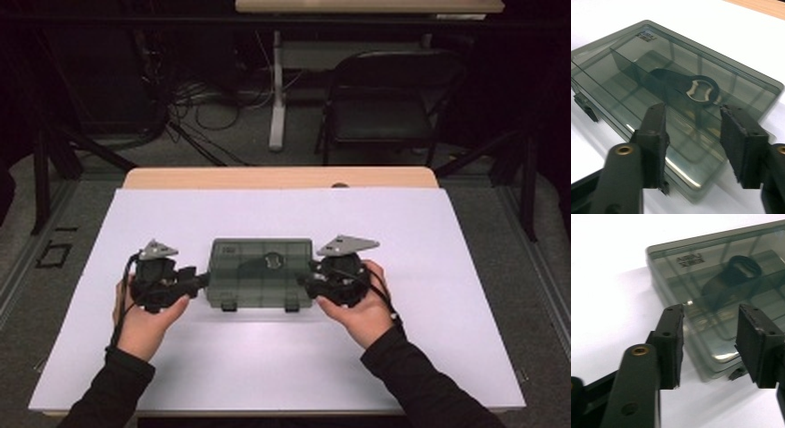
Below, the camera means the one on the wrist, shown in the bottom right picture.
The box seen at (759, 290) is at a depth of 221 mm.
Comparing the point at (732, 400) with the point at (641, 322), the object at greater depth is the point at (641, 322).
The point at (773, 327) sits 82 mm from the camera.
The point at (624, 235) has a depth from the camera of 259 mm.
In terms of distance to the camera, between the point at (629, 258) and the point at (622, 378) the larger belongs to the point at (629, 258).
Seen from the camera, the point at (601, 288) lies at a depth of 215 mm.
